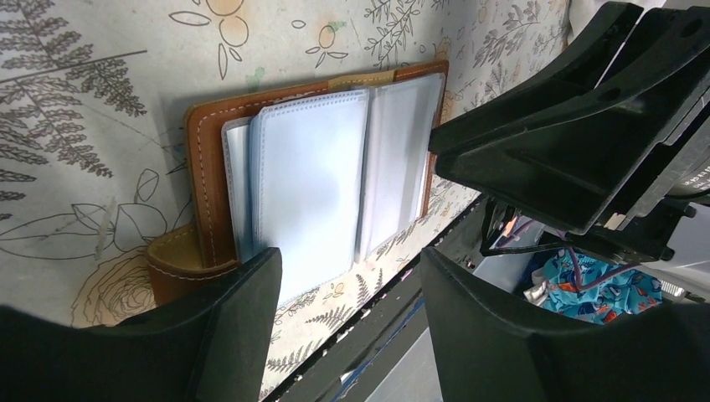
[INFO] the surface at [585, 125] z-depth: 0.164 meters
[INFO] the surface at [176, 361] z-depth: 0.062 meters
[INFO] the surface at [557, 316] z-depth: 0.075 meters
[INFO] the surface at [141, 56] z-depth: 0.093 meters
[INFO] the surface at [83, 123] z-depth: 0.089 meters
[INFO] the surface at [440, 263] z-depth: 0.120 meters
